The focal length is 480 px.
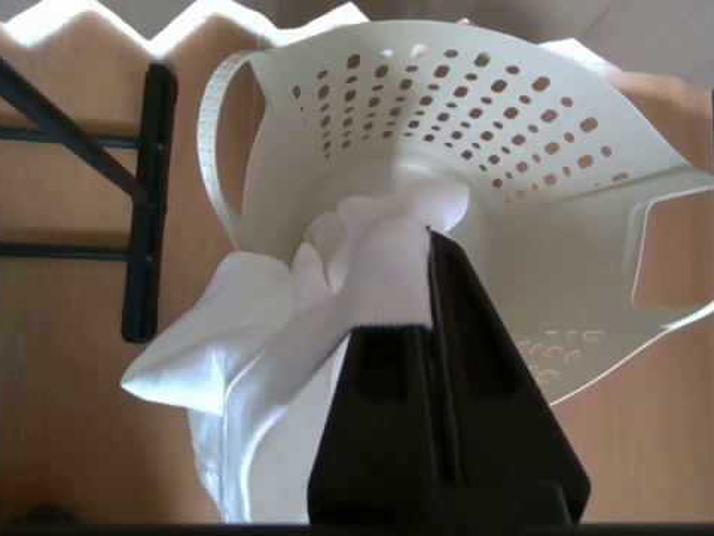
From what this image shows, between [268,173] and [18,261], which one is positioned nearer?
[268,173]

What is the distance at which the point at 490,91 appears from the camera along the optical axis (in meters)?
0.560

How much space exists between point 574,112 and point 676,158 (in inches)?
4.64

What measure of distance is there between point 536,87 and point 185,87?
521 millimetres

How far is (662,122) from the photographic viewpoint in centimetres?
84.4

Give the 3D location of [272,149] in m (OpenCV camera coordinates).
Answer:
(-0.083, -0.117, 0.484)

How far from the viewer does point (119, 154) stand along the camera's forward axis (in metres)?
0.722

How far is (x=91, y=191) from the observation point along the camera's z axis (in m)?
0.713

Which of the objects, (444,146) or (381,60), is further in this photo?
(444,146)

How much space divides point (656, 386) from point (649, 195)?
1.440 feet

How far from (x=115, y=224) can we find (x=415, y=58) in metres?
0.483

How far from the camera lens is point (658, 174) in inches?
18.70

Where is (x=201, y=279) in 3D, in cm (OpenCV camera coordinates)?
(-22.6, 1.6, 71.5)

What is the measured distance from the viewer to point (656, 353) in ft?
2.556

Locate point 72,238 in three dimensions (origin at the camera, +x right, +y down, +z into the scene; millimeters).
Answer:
(-403, -41, 700)

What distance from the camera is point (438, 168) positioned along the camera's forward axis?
728mm

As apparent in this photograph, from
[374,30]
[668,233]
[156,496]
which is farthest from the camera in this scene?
[668,233]

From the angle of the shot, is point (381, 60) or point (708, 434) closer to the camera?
point (381, 60)

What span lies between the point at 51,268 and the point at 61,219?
2.80 inches

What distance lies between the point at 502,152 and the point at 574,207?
0.128 meters

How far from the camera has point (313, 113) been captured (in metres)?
0.533

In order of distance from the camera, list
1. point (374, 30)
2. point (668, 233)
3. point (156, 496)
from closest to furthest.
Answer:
point (374, 30) < point (156, 496) < point (668, 233)

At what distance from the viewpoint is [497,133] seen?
623 mm
